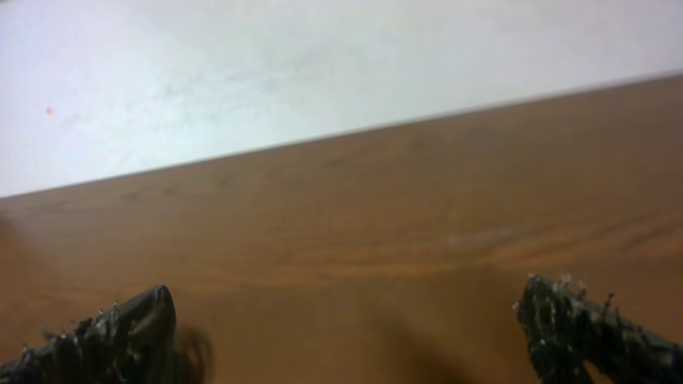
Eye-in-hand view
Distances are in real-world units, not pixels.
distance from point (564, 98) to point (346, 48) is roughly thirty-four centimetres
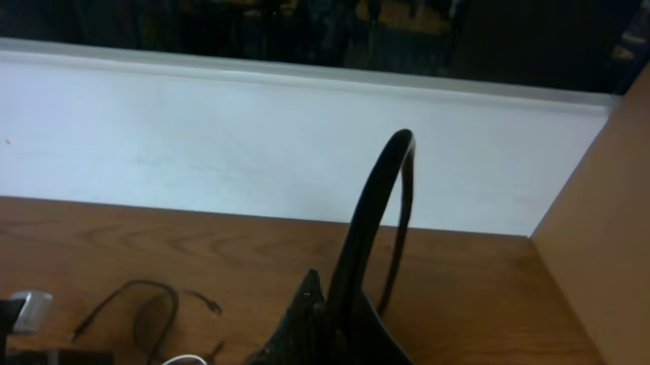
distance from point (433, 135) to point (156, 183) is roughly sixty-three centimetres
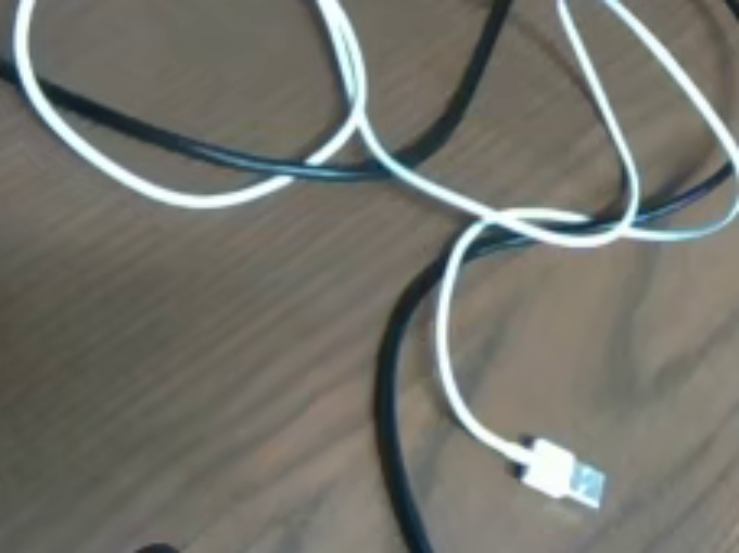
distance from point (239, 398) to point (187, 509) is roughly three centimetres
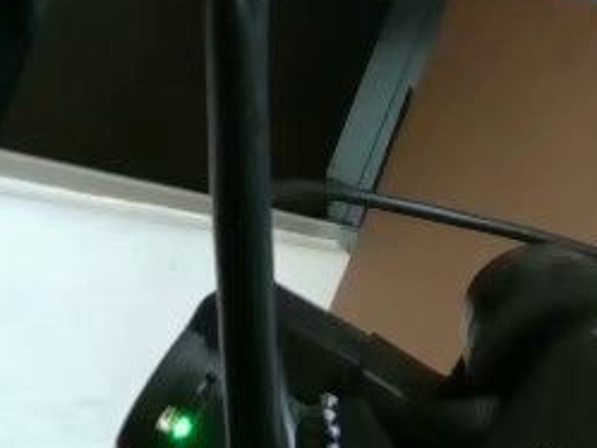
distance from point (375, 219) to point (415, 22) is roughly twenty-nine centimetres
